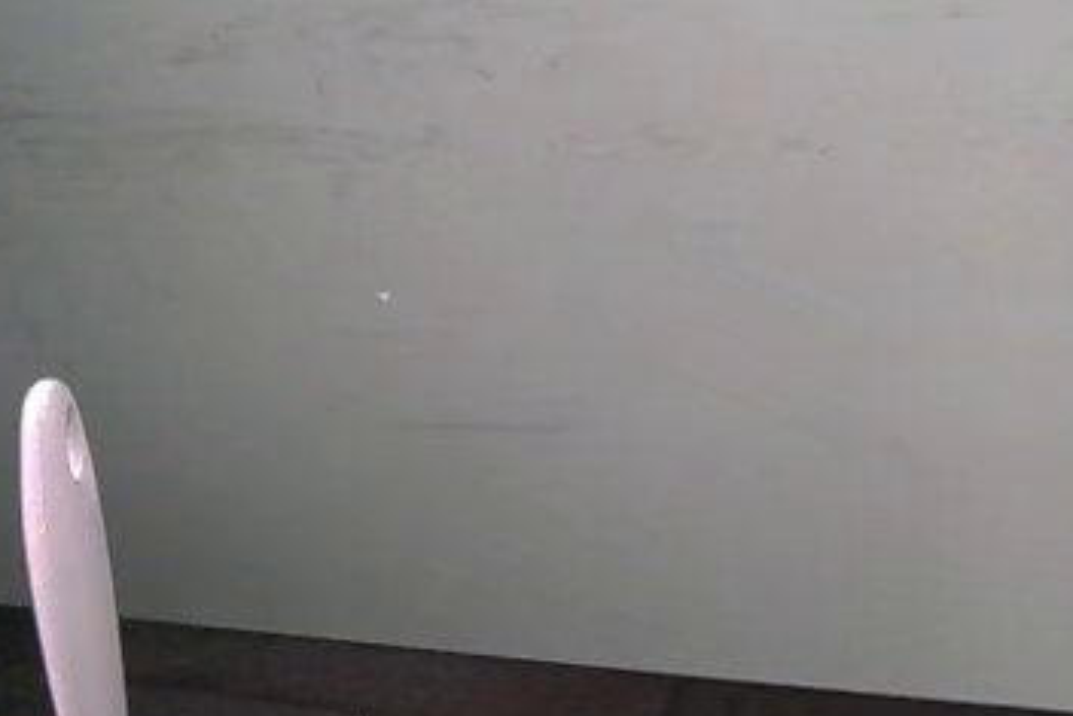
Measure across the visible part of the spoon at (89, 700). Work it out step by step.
True span ≈ 1.2 cm
Opposite edges: (52, 706), (127, 696)
Span in the image = √((127 − 52)² + (706 − 696)²) = 76 px
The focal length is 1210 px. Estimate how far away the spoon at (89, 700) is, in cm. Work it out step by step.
Distance from the camera = focal length × true span ÷ span in the image = 1210 × 1.2 ÷ 76 = 19.1 cm
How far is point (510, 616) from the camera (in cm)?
86.0
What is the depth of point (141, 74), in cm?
74.4
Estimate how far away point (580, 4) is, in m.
0.659
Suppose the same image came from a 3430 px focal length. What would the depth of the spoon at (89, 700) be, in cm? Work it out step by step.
Distance from the camera = focal length × true span ÷ span in the image = 3430 × 1.2 ÷ 76 = 54.2 cm
